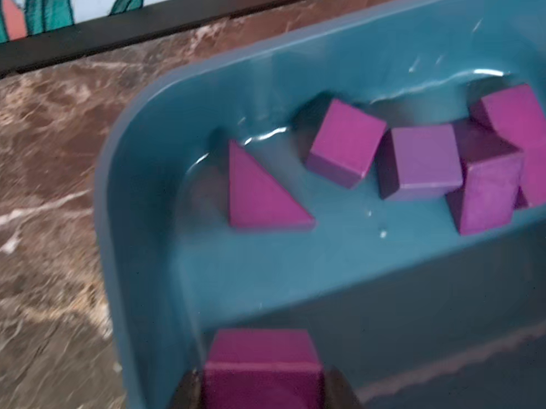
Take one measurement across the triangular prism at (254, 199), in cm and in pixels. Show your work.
True span ≈ 2.9 cm
Endpoints: (230, 224), (275, 179)
Apparent span = √((275 − 230)² + (224 − 179)²) = 64 px
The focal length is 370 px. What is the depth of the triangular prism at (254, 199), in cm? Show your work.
Distance from the camera = focal length × true span / apparent span = 370 × 2.9 / 64 = 16.8 cm
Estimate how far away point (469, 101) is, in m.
0.21
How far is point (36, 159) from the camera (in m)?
0.21
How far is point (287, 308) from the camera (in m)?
0.19
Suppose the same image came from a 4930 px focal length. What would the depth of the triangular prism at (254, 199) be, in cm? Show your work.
Distance from the camera = focal length × true span / apparent span = 4930 × 2.9 / 64 = 223.4 cm
